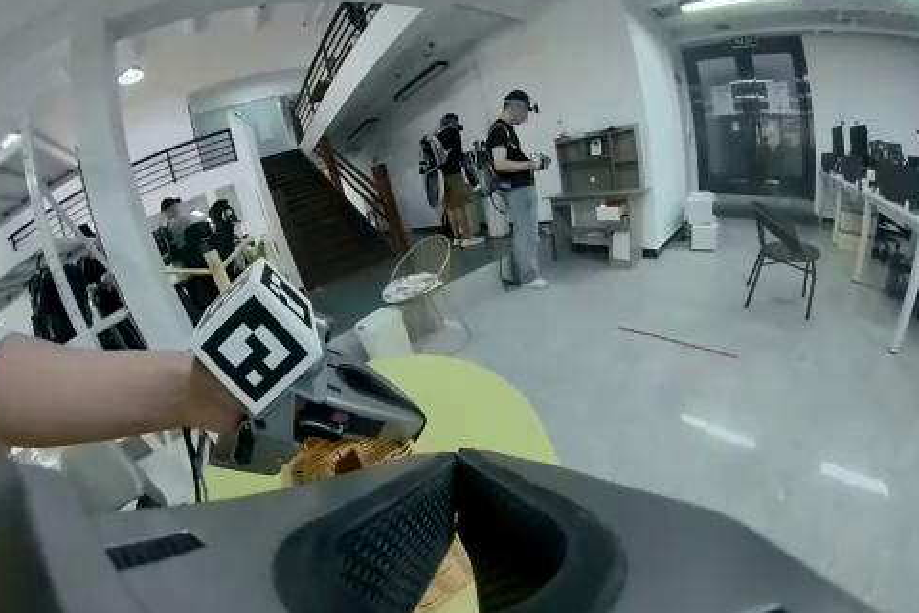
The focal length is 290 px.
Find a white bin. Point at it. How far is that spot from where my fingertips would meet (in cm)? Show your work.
Where the fingertips would meet: pixel (442, 442), depth ≈ 10.7 cm
White bin: pixel (381, 334), depth ≈ 171.9 cm
Forward = object depth - fingertip depth = 171.9 - 10.7 = 161.2 cm
Right of the fingertips ≈ -46.8 cm
Down from the fingertips ≈ 11.7 cm
Total distance = √(forward² + right² + down²) = √(161.2² + (-46.8)² + 11.7²) = 168.3 cm
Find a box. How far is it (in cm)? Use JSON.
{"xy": [701, 232], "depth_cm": 241.2}
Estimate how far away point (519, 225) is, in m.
2.394
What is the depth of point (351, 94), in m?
3.229
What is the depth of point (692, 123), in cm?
322.7
